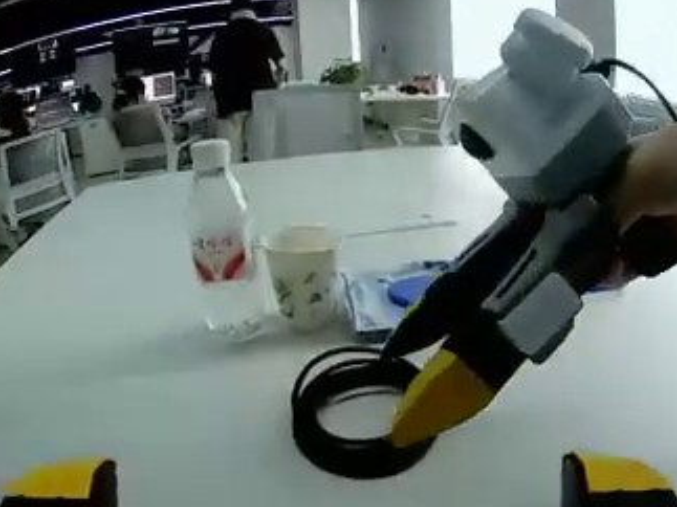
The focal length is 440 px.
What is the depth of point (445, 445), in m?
0.269
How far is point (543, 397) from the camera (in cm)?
30.1
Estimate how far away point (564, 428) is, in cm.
26.7
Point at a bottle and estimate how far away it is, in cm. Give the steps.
Location: (214, 218)
Edge pixels: (192, 245), (252, 235)
Size in pixels = √((252 − 192)² + (245 − 235)²) = 61 px
Real size ≈ 5.0 cm
Distance = focal length × real size ÷ size in pixels = 440 × 5.0 ÷ 61 = 36.1 cm
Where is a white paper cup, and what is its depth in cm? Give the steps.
Location: (304, 313)
Edge pixels: (301, 225), (301, 329)
Size in pixels = 329 − 225 = 104 px
Real size ≈ 9.9 cm
Distance = focal length × real size ÷ size in pixels = 440 × 9.9 ÷ 104 = 41.9 cm
